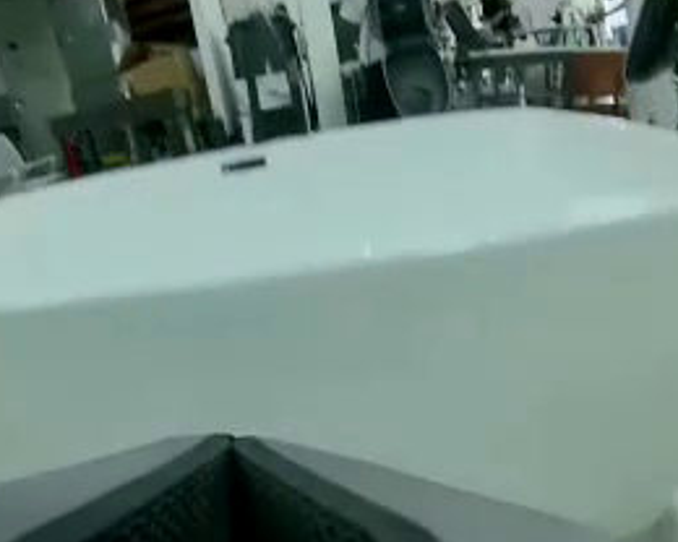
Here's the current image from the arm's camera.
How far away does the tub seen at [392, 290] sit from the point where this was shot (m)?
0.3 m
